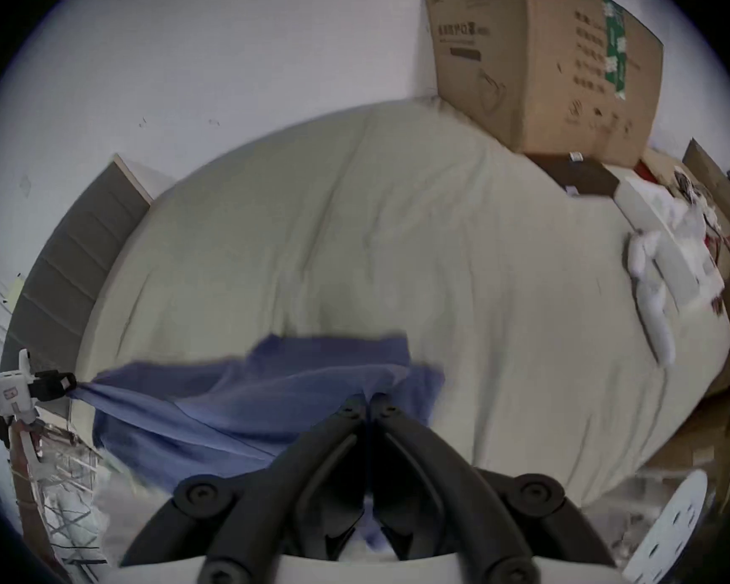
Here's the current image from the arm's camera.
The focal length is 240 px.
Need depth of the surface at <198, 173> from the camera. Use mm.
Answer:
About 795 millimetres from the camera.
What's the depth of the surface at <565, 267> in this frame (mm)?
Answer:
242 millimetres or so.
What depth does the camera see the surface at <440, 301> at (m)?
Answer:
I'd estimate 0.254 metres.
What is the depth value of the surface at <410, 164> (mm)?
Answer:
Depth: 421 millimetres.
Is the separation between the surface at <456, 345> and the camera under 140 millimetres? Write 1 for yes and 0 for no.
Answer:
0
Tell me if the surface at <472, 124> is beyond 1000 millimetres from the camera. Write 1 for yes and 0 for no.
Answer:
0
